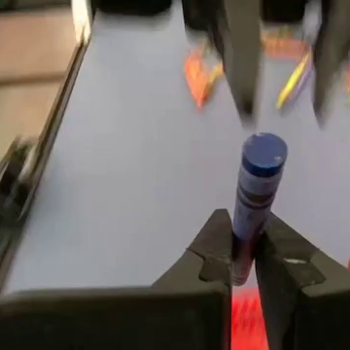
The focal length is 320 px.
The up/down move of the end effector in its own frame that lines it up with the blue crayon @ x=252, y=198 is 25 mm up.
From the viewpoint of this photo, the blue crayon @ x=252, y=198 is 72 mm away.
